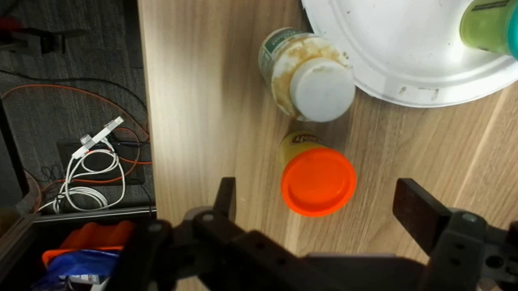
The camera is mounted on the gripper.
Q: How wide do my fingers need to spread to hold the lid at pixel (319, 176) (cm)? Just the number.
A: 5.0
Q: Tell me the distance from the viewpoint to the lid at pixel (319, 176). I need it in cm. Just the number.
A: 19.8
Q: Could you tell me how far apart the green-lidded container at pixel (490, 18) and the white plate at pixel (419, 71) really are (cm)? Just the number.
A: 5.0
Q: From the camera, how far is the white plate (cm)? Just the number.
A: 22.3
